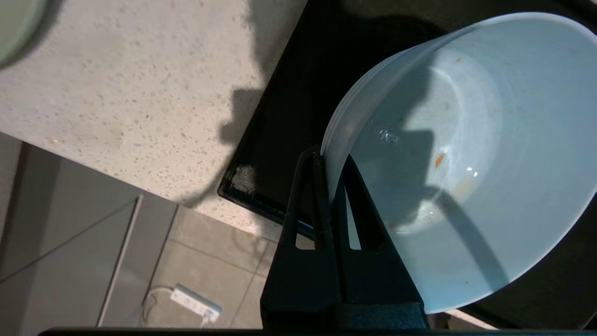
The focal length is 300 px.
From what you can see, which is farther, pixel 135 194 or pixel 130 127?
pixel 135 194

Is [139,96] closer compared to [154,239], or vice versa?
[139,96]

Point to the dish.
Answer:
(475, 154)

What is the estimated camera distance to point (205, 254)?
1196 mm

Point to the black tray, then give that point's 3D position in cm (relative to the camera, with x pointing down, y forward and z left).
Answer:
[284,93], at (-6.1, 23.4, 1.1)

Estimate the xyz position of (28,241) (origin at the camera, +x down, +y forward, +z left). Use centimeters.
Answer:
(8.9, 38.7, 34.7)

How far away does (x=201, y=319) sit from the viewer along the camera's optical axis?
4.190 feet

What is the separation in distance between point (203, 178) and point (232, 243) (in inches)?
38.58

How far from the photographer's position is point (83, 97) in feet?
0.80

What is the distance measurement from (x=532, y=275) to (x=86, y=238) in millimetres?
638

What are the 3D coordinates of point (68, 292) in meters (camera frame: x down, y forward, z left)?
(0.221, 0.553, 0.422)

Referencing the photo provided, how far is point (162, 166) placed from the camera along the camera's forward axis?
0.839 feet

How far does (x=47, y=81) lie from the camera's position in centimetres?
23.9

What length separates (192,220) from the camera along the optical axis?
1162mm

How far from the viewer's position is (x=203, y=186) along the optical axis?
0.851 feet

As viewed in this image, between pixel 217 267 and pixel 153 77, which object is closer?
pixel 153 77

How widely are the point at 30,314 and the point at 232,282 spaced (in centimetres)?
80.9

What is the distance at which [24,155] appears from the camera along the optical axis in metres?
0.32
